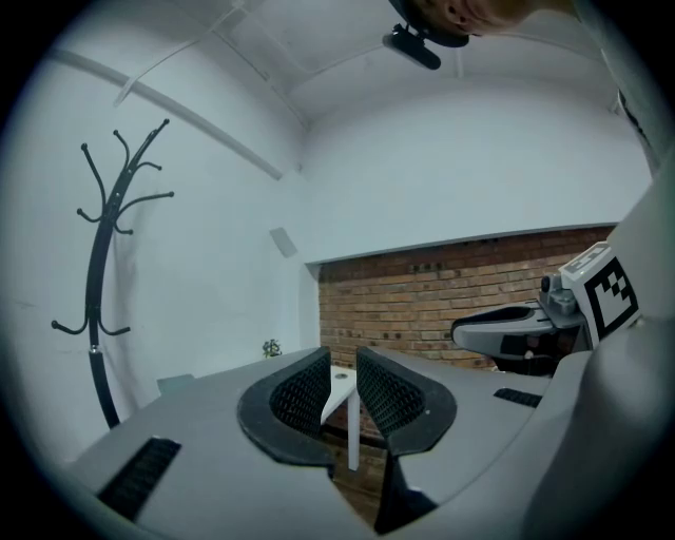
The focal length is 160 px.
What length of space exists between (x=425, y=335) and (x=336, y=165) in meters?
1.392

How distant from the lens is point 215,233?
2.444ft

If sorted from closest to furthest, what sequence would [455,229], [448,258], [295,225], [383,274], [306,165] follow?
[455,229]
[448,258]
[383,274]
[295,225]
[306,165]

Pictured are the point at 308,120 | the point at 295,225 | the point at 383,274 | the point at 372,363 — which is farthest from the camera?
the point at 308,120

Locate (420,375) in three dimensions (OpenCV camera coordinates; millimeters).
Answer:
(39, 52, 64)

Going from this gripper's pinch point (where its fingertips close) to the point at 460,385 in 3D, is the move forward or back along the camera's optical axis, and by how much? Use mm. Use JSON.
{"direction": "back", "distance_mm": 60}

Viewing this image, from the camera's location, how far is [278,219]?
3.517ft

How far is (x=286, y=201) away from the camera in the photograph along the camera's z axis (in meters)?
1.124

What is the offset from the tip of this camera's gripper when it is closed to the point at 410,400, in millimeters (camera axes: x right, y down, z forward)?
(24, 6, -54)

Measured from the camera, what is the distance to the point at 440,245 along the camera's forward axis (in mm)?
868

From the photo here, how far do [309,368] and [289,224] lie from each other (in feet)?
3.658

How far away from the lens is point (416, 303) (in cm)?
88.8

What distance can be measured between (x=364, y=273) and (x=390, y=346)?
0.505m

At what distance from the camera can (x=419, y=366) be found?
7.3cm

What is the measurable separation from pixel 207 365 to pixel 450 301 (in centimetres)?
134.2

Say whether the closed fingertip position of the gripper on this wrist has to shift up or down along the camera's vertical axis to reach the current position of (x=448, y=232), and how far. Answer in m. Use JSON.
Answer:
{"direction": "up", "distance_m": 0.244}

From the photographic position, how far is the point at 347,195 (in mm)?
1073

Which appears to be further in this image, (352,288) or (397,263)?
(352,288)

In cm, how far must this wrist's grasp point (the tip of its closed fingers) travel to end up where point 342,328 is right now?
105.2

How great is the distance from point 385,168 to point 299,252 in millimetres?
851

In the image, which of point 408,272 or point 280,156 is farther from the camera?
point 280,156

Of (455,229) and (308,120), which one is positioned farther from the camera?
(308,120)

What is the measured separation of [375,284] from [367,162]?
88.1cm

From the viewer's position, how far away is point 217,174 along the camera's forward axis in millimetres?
747

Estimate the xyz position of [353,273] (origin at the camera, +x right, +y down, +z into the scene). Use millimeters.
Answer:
(96, 39, 1120)

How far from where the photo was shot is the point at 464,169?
727 mm

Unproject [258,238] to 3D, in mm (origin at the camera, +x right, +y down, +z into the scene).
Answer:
(-551, -199, 1006)
